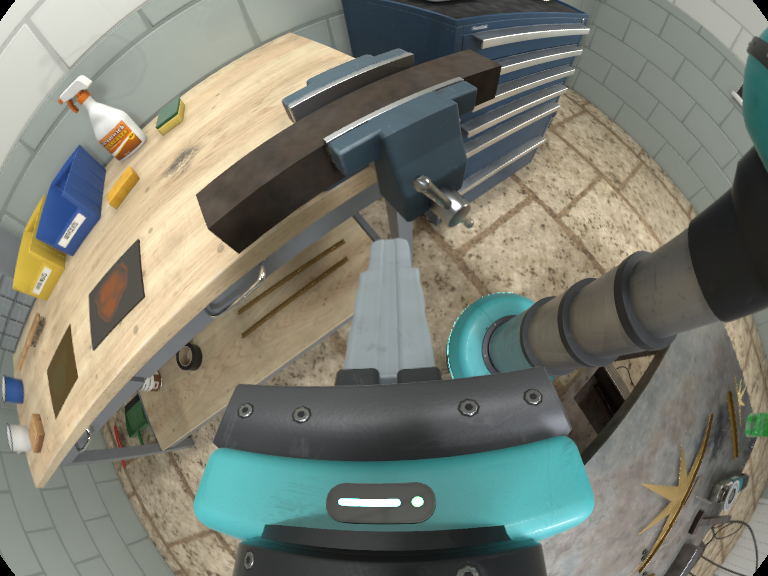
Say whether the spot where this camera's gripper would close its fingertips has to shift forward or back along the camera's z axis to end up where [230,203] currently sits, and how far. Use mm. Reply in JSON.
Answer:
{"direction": "forward", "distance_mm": 27}

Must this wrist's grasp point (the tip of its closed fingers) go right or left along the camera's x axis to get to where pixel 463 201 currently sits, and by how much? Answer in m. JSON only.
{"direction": "right", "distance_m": 0.066}

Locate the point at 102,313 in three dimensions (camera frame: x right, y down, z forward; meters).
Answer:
(-0.477, 0.043, 0.306)

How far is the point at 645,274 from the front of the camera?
0.656 feet

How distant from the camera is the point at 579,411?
79.8 centimetres

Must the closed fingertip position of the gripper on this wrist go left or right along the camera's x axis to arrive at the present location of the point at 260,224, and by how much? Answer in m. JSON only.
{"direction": "left", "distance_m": 0.112}

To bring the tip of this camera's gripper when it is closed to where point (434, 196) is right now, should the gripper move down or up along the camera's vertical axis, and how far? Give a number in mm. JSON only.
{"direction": "up", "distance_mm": 46}

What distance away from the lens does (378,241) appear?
0.522ft

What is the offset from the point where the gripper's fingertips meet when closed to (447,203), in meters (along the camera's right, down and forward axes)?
(0.048, -0.048, 0.054)

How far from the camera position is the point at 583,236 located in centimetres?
120.9

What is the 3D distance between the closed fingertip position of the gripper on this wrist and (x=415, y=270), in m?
0.044

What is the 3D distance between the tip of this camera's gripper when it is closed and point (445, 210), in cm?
9.7

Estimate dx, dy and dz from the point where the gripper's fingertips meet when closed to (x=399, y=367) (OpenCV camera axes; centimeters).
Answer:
(0.1, 4.5, -8.7)

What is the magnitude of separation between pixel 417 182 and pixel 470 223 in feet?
0.485

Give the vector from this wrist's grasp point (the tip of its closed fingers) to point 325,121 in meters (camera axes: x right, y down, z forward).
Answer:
(-0.054, -0.122, 0.044)

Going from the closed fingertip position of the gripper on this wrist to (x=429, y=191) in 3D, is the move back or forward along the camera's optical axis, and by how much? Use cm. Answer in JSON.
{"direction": "forward", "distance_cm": 2.0}

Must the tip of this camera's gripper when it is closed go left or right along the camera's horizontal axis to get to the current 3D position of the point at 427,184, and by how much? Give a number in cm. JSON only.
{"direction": "right", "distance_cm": 2.5}

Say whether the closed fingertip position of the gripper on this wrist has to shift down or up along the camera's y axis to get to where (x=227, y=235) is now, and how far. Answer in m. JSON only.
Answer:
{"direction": "up", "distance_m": 0.023}
